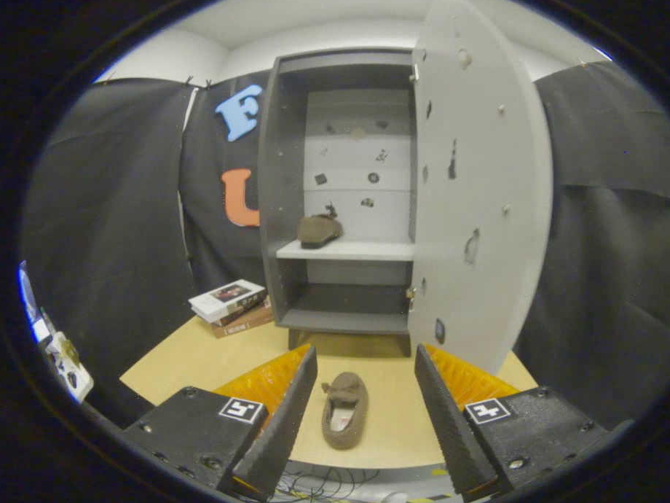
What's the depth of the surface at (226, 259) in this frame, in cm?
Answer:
It's about 107.2 centimetres away.
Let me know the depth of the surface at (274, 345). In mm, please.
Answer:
The surface at (274, 345) sits about 687 millimetres away.
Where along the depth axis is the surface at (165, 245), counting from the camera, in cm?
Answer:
92.2 centimetres, roughly.
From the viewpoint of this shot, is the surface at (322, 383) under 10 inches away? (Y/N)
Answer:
N
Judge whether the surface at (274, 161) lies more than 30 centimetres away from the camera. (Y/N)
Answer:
Y
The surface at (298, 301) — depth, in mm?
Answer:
The camera is 728 millimetres from the surface at (298, 301).
